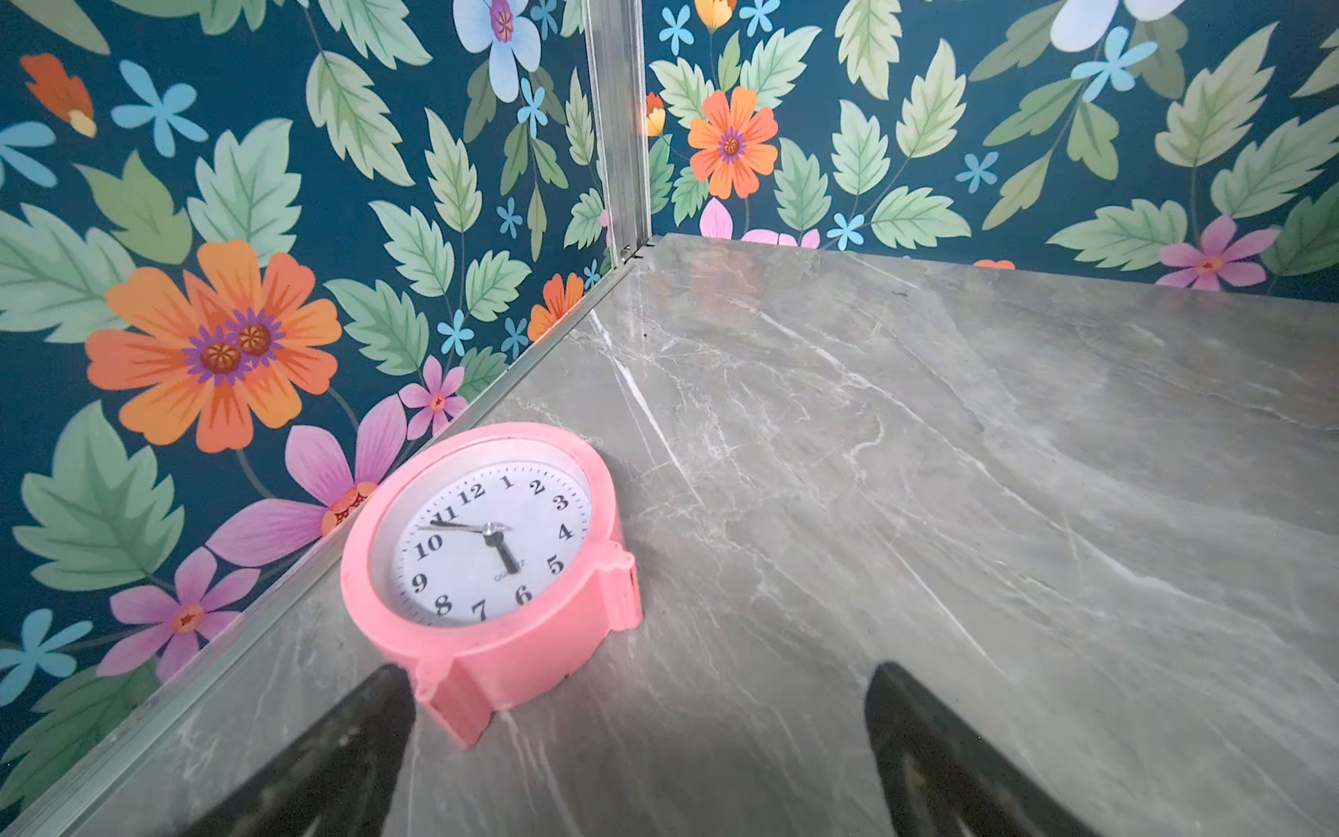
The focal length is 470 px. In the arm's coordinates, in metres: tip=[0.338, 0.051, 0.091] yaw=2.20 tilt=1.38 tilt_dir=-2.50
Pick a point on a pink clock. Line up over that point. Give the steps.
Pink clock: pixel (492, 557)
Spot straight below the gripper: (661, 816)
Offset right in the picture ≈ -0.062 m
Offset up in the picture ≈ 0.068 m
Picture right, in the arm's axes = (cos(yaw), sin(yaw)) = (cos(2.20), sin(2.20)) = (-0.589, 0.808)
Picture up, in the arm's axes = (-sin(yaw), cos(yaw)) = (-0.808, -0.589)
Move = offset right × picture right + offset up × picture up = -0.062 × (-0.589, 0.808) + 0.068 × (-0.808, -0.589) = (-0.018, -0.090) m
New position = tip + move = (0.338, 0.051) + (-0.018, -0.090) = (0.320, -0.039) m
Distance to move = √((-0.018)² + (-0.090)²) = 0.092 m
Lined up before the move (within 0.02 m)? 0.092 ≥ 0.02, so no
